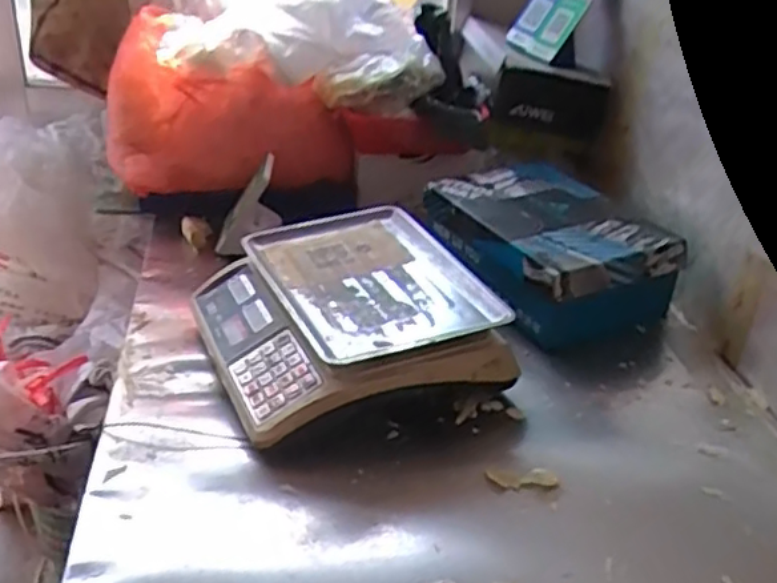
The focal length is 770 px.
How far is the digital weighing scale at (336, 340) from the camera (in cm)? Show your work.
Opposite edges: (218, 378), (510, 308)
Actual span ≈ 39.3 cm
Span in pixels = √((510 - 218)² + (378 - 308)²) = 300 px
Distance from the camera = focal length · actual span / span in pixels = 770 · 39.3 / 300 = 100.9 cm
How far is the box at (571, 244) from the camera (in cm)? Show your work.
Opposite edges: (427, 186), (664, 317)
Actual span ≈ 41.8 cm
Span in pixels = √((664 - 427)² + (317 - 186)²) = 271 px
Distance from the camera = focal length · actual span / span in pixels = 770 · 41.8 / 271 = 118.8 cm
